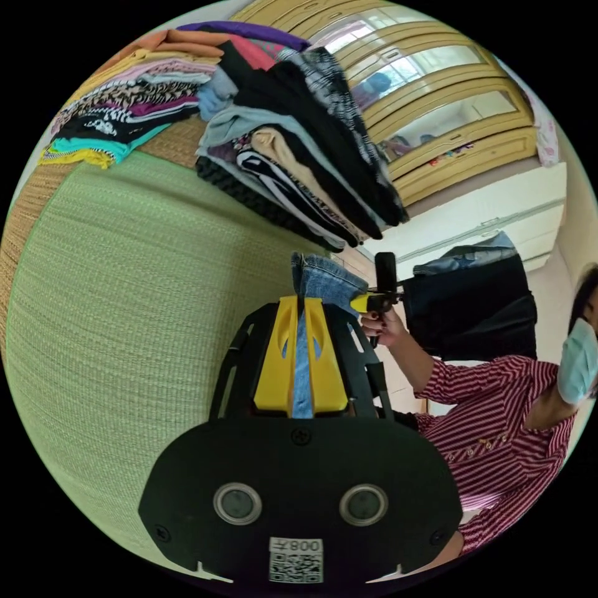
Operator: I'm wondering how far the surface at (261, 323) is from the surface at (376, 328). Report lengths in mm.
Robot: 303 mm
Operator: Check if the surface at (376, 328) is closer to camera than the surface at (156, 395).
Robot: nope
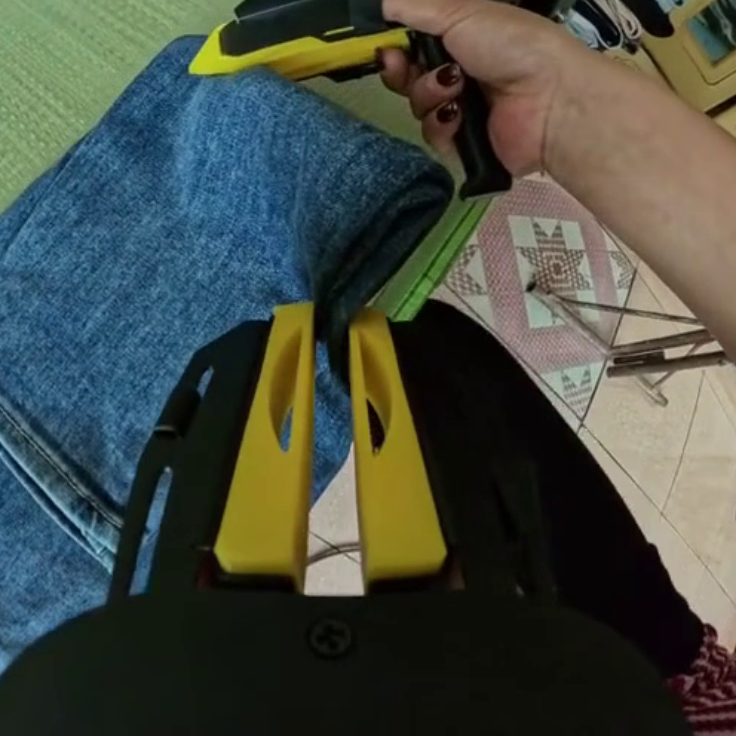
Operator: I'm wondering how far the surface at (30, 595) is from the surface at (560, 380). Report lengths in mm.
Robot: 1205 mm
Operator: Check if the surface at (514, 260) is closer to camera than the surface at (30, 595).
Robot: nope
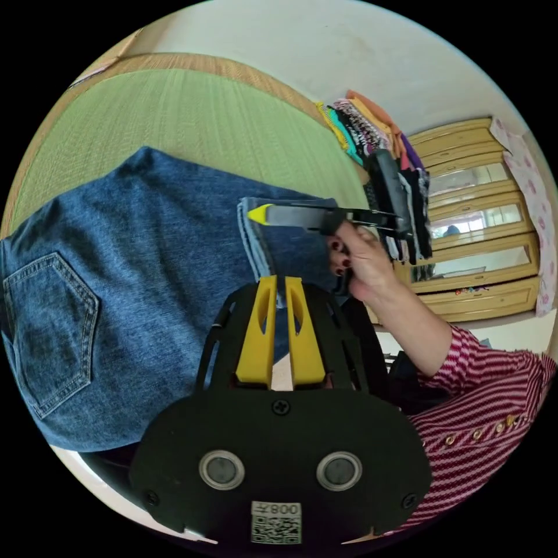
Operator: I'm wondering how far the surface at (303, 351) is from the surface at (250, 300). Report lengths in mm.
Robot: 46 mm
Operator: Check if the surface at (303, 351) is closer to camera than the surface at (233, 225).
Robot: yep
